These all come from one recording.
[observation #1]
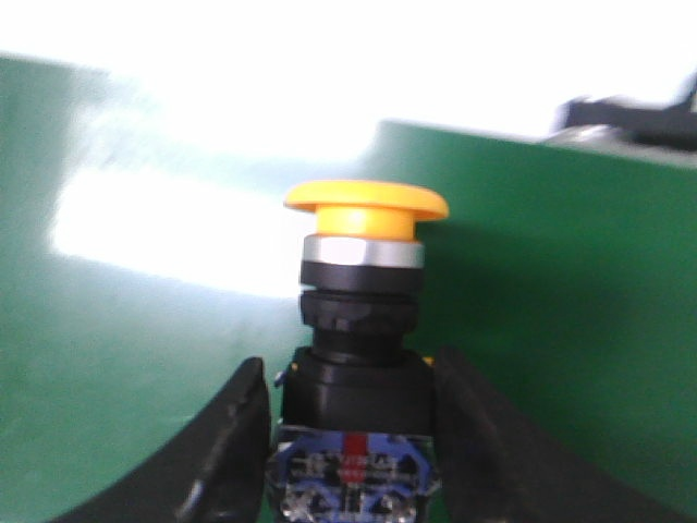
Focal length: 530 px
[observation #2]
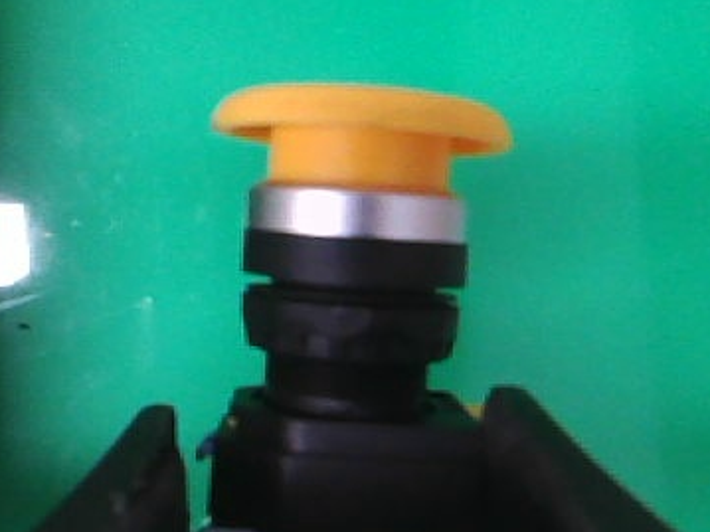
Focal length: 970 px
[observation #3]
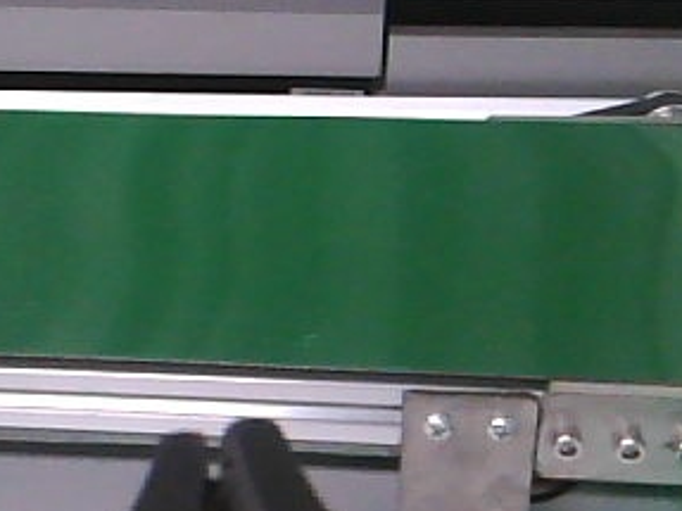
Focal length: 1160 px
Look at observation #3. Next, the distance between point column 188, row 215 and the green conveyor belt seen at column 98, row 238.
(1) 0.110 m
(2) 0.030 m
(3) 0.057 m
2
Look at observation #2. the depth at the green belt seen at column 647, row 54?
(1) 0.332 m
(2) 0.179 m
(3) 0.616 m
2
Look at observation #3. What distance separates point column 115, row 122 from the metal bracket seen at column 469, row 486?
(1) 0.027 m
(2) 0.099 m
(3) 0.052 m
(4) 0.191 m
4
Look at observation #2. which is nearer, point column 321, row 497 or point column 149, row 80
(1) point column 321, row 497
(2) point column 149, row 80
1
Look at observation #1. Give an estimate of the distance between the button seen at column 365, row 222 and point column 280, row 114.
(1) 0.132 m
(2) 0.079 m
2
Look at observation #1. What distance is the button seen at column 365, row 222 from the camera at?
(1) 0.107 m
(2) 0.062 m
1
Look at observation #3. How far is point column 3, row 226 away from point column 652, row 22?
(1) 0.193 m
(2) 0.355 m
2
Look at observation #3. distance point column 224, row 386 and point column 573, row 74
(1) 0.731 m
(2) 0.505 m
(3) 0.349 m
3
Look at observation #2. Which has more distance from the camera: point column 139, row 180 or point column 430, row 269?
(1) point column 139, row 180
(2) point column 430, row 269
1
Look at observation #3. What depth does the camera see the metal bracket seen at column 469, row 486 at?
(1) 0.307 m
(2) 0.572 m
1
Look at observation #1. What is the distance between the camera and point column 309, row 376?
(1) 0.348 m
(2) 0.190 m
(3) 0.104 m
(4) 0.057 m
3
